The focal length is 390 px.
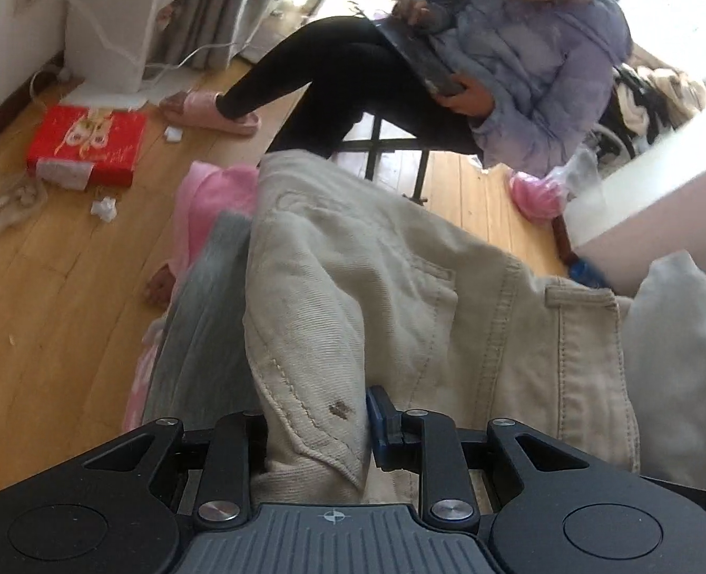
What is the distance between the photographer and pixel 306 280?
128mm

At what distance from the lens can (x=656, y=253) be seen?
4.401ft

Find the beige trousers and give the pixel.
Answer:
(388, 295)

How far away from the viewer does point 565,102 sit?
2.066 feet

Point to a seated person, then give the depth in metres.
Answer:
(519, 74), 0.653 metres

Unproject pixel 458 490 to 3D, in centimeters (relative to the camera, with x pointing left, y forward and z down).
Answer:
(-2.0, 6.5, 3.8)

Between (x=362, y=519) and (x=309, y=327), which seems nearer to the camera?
(x=362, y=519)

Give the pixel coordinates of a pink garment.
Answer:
(214, 195)

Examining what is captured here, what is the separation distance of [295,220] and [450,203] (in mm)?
1203

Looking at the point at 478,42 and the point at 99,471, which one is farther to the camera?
the point at 478,42

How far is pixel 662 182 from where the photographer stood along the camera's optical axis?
45.29 inches

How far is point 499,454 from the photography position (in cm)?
7.9

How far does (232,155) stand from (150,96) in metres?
0.278

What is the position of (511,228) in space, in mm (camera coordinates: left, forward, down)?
(-616, 1429, -230)

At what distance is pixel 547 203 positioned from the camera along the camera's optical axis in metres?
1.460

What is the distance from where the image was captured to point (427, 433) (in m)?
0.088

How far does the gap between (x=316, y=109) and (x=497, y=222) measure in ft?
3.223

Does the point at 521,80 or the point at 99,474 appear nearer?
the point at 99,474

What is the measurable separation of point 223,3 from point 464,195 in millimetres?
996

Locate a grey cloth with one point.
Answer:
(208, 337)

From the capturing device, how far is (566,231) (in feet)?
5.148
